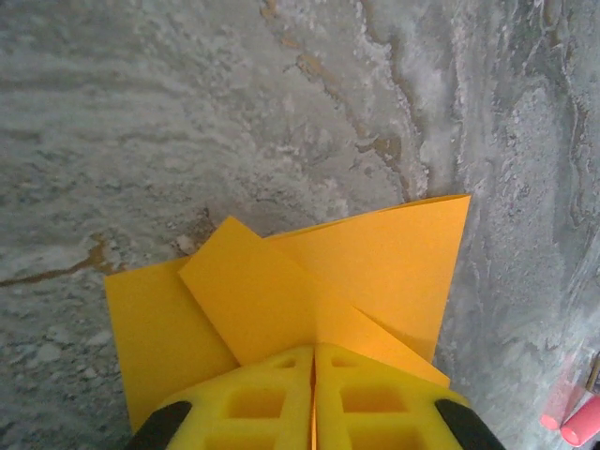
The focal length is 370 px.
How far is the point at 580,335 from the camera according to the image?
305 millimetres

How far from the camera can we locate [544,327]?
0.736 feet

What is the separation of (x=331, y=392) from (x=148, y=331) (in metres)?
0.034

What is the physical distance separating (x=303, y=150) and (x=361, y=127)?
0.051 feet

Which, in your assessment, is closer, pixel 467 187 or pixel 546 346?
pixel 467 187

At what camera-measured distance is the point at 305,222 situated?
3.04 inches

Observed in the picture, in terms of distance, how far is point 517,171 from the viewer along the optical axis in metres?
0.131

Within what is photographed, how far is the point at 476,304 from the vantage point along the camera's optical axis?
0.147 meters

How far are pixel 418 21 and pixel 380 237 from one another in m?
0.049

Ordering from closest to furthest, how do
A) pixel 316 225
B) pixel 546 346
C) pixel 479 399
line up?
1. pixel 316 225
2. pixel 479 399
3. pixel 546 346

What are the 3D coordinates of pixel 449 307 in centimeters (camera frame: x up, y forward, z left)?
(-3.0, 13.3, -5.3)

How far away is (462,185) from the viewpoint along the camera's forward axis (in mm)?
111

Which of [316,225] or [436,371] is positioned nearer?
[316,225]

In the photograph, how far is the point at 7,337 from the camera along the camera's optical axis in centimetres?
5.1

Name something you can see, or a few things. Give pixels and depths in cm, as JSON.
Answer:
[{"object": "paper", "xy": [375, 262], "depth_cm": 9.4}]

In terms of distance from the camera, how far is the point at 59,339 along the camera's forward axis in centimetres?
5.5

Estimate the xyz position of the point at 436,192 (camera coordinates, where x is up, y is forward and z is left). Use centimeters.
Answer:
(0.9, 10.4, -3.7)

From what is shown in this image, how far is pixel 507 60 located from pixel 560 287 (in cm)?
17.0
